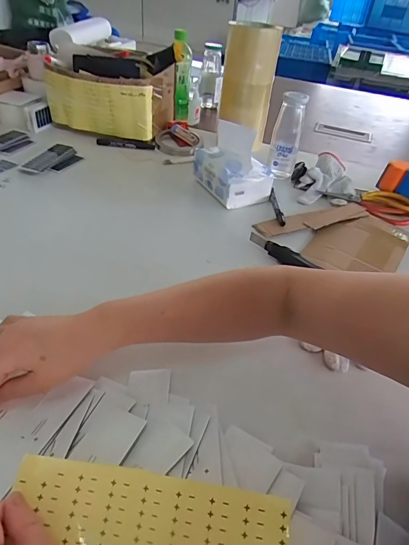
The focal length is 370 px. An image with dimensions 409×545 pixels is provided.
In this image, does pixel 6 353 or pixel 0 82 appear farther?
pixel 0 82

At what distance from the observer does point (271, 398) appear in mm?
406

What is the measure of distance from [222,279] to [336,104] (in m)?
1.198

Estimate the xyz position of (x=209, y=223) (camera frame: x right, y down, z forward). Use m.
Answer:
(0.008, -0.084, 0.649)

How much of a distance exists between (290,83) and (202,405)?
135.7 cm

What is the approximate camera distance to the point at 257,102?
0.842 meters

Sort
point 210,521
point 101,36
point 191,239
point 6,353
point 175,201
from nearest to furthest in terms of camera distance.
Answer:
point 210,521 < point 6,353 < point 191,239 < point 175,201 < point 101,36

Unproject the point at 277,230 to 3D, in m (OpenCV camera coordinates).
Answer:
(0.125, -0.072, 0.638)

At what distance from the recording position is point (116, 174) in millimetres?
753

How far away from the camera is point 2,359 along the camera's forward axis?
0.329 metres

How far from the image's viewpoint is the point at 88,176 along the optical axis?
731 mm

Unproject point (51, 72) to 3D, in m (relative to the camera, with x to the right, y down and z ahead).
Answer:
(-0.326, -0.426, 0.798)

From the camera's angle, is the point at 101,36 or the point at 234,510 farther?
the point at 101,36

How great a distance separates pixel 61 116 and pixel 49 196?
1.082ft

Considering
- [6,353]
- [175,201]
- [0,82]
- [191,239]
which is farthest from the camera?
[0,82]

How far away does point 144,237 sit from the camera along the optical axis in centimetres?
64.8

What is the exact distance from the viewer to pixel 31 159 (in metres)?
0.757

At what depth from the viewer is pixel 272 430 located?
0.373 m

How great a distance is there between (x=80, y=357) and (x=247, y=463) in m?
0.173

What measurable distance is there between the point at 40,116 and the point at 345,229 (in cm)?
72.6

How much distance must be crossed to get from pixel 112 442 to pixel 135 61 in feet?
2.589

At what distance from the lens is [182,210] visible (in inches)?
26.64

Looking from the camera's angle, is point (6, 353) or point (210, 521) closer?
point (210, 521)
